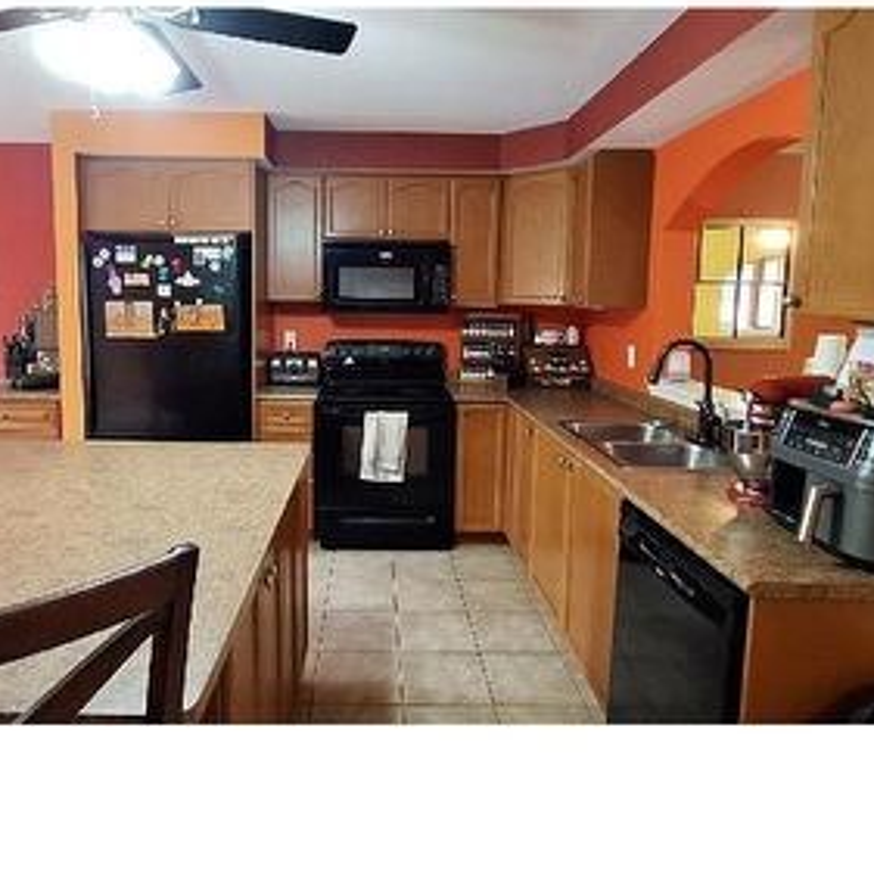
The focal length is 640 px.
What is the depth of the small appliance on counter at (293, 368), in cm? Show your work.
Opposite edges: (266, 368), (320, 368)
Real span ~ 32.1 cm
Span in pixels = 320 - 266 = 54 px
Distance from the camera = focal length * real span / span in pixels = 640 * 32.1 / 54 = 380.4 cm
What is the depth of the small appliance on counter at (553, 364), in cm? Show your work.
Opposite edges: (522, 365), (593, 367)
Real span ~ 40.7 cm
Span in pixels = sqrt((593 - 522)**2 + (367 - 365)**2) = 71 px
Distance from the camera = focal length * real span / span in pixels = 640 * 40.7 / 71 = 366.9 cm
